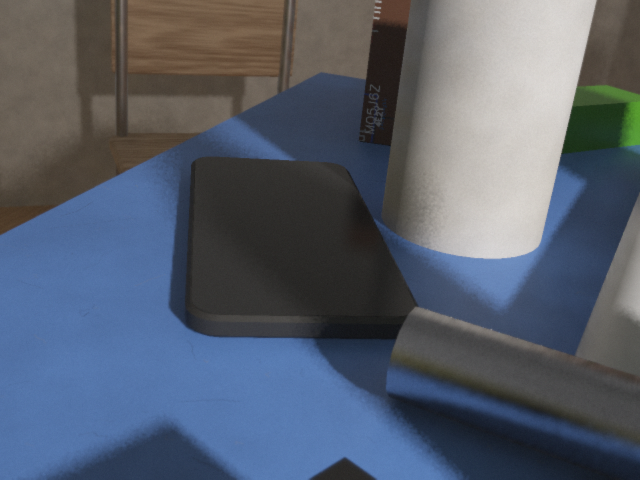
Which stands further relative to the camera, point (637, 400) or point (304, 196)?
point (304, 196)

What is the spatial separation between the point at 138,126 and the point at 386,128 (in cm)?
219.2

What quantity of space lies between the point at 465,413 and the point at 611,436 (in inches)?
1.41

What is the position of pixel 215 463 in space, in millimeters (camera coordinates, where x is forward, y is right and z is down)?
(188, -25, 54)

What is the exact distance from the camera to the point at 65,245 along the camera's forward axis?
290 mm

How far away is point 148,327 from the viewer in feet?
0.80

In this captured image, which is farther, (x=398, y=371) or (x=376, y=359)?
(x=376, y=359)

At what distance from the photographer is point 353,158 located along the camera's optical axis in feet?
1.40

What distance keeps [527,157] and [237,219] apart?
11.7 centimetres

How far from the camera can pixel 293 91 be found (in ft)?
1.84

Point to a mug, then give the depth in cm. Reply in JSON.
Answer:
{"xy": [482, 122], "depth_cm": 29.5}

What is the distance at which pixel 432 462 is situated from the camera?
196mm

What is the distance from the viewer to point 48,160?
8.102ft

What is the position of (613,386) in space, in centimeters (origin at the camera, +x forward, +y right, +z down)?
(18.9, 7.2, 3.6)

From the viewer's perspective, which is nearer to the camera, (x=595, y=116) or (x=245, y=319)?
(x=245, y=319)

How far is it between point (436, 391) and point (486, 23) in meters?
0.15

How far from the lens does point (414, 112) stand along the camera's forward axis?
1.018 feet

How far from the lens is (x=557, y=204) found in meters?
0.39
